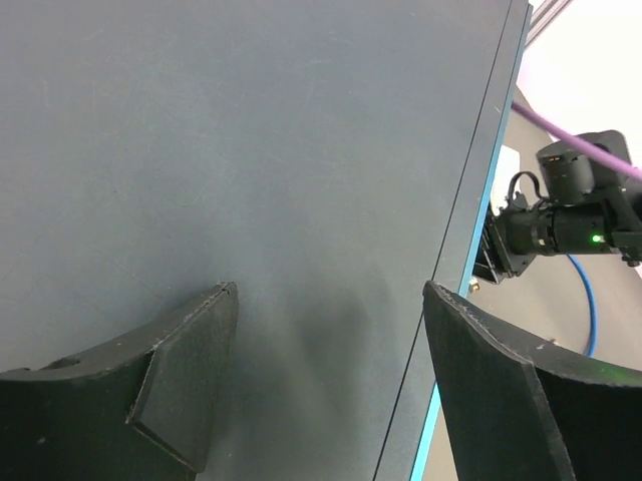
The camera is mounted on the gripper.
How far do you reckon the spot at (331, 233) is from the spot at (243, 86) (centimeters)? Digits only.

8.2

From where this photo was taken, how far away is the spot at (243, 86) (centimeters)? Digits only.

18.6

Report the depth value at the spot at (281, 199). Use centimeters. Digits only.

17.4

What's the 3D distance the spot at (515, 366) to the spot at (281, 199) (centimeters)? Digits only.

12.1

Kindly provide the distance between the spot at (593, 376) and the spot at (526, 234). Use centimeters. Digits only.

41.3

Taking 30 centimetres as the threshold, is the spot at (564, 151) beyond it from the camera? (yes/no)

Yes.

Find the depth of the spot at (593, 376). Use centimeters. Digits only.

6.2

